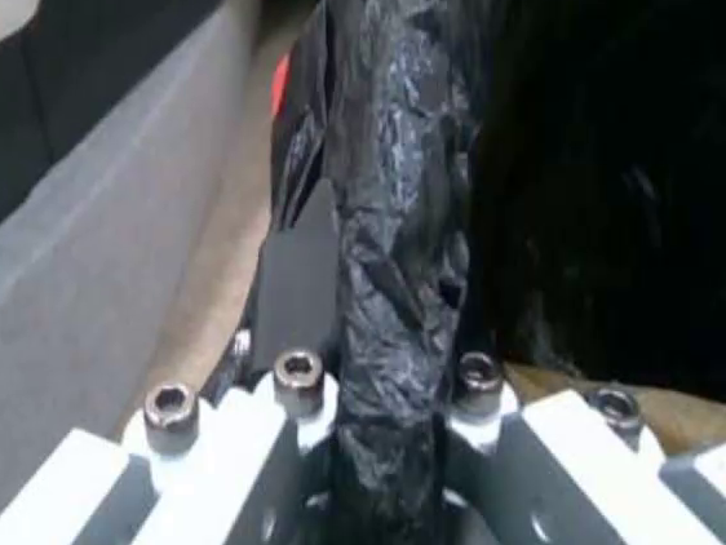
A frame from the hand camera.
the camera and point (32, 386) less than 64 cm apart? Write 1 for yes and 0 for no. 1
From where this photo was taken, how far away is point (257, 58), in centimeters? 107.6 cm
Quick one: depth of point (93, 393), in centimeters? 48.6 cm
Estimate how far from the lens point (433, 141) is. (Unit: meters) 0.097 m
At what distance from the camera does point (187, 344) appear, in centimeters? 61.0 cm
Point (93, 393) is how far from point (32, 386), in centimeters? 7.0 cm
